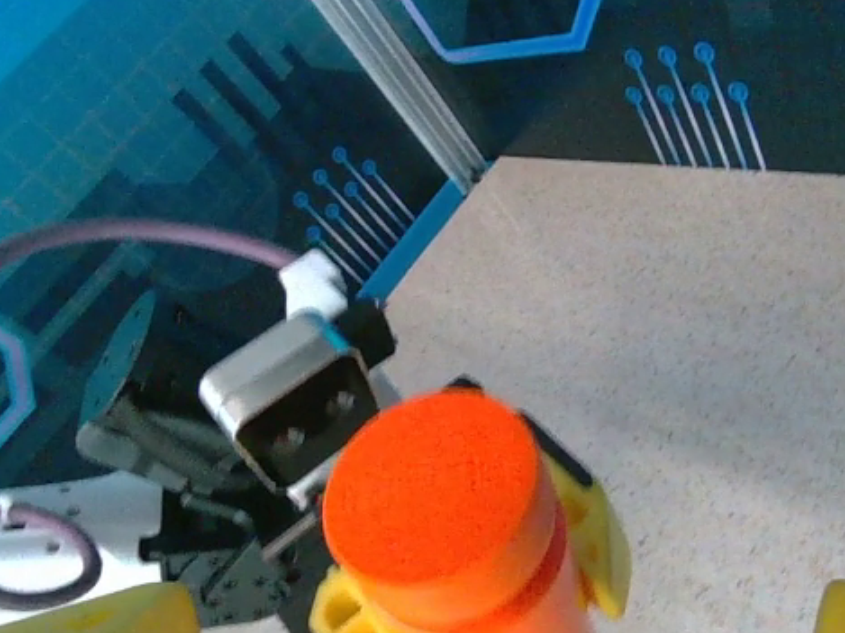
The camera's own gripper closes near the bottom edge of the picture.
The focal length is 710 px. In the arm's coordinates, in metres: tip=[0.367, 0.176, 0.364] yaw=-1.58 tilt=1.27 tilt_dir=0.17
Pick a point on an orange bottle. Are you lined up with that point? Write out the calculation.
Orange bottle: at (445, 527)
Where the gripper would land if lowered vertically: below the picture
Offset right in the picture ≈ -0.028 m
Offset up in the picture ≈ 0.036 m
Picture right, in the arm's axes = (cos(yaw), sin(yaw)) = (cos(-1.58), sin(-1.58)) = (-0.009, -1.000)
Picture up, in the arm's axes = (-sin(yaw), cos(yaw)) = (1.000, -0.009)
Move = offset right * picture right + offset up * picture up = -0.028 * (-0.009, -1.000) + 0.036 * (1.000, -0.009) = (0.036, 0.028) m
Goal = tip + move = (0.367, 0.176) + (0.036, 0.028) = (0.403, 0.204) m
Length of the move = sqrt(0.036^2 + 0.028^2) = 0.046 m
Lined up (within 0.02 m)? 0.046 >= 0.02, so no
